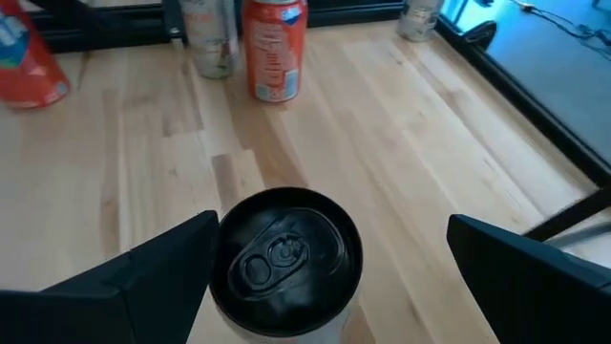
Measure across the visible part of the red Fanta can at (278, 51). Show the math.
Physical size ~ 6.1 cm
Edges: (245, 51), (303, 51)
Size in the image = 303 - 245 = 58 px
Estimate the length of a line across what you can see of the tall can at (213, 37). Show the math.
Physical size ~ 5.6 cm
Edges: (188, 40), (235, 35)
Size in the image = sqrt((235 - 188)**2 + (40 - 35)**2) = 47 px
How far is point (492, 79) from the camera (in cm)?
45.4
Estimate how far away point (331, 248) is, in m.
0.112
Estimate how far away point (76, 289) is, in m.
0.057
